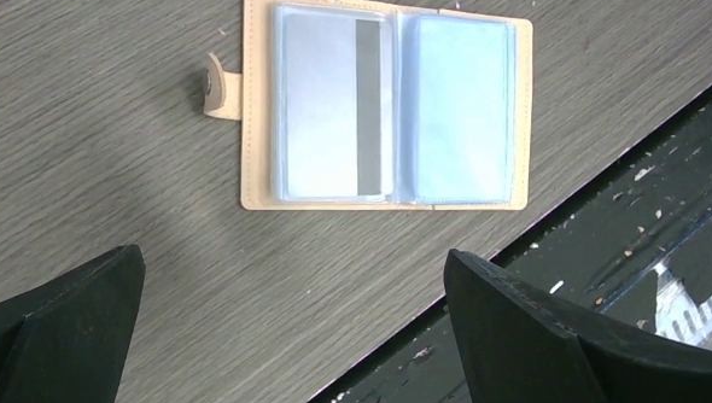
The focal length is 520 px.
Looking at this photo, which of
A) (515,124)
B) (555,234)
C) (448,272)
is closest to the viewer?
(448,272)

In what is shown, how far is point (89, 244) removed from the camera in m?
0.216

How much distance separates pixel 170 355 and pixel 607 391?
0.201m

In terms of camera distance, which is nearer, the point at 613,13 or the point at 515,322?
the point at 515,322

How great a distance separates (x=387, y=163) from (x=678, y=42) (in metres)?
0.218

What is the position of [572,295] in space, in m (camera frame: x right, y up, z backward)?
(0.126, -0.055, -0.321)

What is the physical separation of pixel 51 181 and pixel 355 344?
0.163 metres

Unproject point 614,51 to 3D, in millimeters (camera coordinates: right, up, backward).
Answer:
(153, 90, -325)

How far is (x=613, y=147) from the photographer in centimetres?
32.8

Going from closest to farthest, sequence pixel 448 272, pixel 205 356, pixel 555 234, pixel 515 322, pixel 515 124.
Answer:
pixel 515 322
pixel 448 272
pixel 205 356
pixel 515 124
pixel 555 234

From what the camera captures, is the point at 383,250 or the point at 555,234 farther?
the point at 555,234

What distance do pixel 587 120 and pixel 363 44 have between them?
14.8 centimetres

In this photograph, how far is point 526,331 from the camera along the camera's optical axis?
0.101 m

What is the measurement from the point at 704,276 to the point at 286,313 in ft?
0.908

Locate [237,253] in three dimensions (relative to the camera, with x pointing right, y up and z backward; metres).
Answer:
(-0.056, -0.025, -0.242)

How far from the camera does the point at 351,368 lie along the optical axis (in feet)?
0.887

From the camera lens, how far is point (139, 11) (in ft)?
0.720

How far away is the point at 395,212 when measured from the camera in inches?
10.76

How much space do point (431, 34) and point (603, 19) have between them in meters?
0.121

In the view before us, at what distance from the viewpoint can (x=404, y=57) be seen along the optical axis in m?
0.264

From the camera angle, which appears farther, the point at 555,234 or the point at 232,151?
the point at 555,234

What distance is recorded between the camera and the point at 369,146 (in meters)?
0.259

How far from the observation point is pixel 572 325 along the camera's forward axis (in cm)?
9.2
